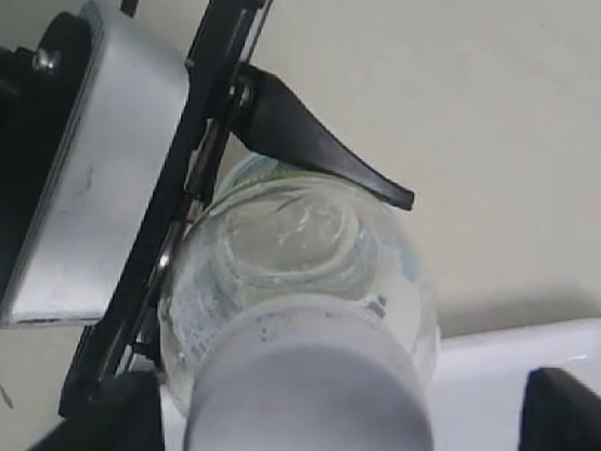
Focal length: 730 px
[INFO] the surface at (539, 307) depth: 13 inches
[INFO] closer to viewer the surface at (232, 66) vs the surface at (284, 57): the surface at (232, 66)
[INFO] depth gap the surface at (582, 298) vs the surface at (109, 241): 6 inches
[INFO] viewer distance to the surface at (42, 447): 4 inches
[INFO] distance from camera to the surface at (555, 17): 14 inches
